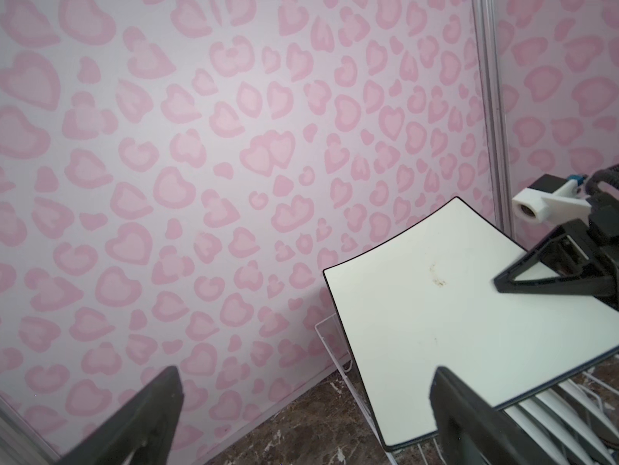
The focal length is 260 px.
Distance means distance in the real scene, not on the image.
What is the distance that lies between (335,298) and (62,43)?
54.8cm

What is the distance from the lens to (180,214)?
0.490m

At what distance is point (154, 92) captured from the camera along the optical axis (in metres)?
0.446

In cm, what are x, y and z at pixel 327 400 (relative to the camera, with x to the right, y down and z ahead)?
(3.7, 34.7, 57.7)

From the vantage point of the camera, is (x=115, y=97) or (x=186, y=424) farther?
(x=186, y=424)

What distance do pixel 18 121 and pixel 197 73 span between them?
276mm

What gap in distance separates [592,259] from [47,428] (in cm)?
81.5

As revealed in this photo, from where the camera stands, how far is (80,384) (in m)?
0.469

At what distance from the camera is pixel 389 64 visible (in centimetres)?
60.0

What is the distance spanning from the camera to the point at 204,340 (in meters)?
0.545

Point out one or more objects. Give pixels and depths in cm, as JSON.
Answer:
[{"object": "held plate", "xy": [444, 318], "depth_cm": 27.8}]

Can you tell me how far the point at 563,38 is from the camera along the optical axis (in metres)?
0.557

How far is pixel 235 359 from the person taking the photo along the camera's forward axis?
1.894 feet

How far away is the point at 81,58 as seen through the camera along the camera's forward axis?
1.319 ft

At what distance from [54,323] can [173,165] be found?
32.5cm

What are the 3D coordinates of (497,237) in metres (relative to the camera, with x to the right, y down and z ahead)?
(0.217, 0.005, 0.307)

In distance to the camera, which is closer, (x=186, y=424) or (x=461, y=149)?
(x=186, y=424)

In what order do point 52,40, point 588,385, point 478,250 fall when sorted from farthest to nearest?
1. point 588,385
2. point 52,40
3. point 478,250
